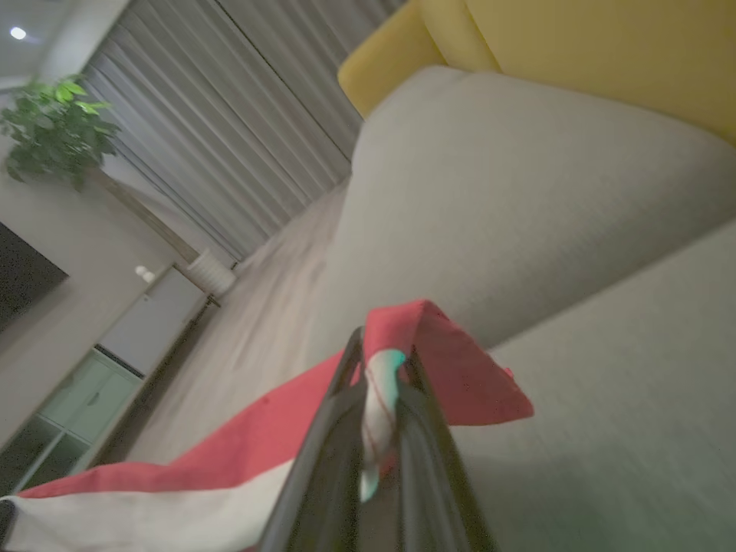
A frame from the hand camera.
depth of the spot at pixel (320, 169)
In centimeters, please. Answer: The spot at pixel (320, 169) sits about 356 centimetres away.
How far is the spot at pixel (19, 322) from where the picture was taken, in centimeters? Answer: 207 centimetres or so.
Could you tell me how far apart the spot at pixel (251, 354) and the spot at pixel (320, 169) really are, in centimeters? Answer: I'd say 224 centimetres.
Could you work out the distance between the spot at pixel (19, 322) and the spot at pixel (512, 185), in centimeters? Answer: My estimate is 269 centimetres.
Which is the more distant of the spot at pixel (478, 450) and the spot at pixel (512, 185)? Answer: The spot at pixel (512, 185), I'd say.
